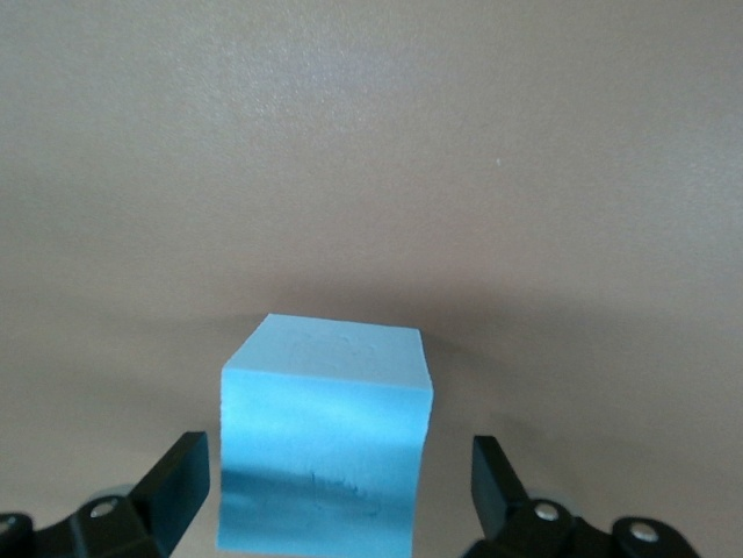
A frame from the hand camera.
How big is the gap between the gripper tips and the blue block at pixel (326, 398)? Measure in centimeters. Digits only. 4.8
